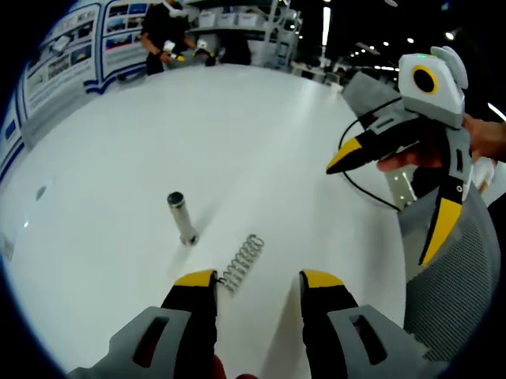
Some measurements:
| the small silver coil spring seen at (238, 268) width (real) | 1.6 cm. |
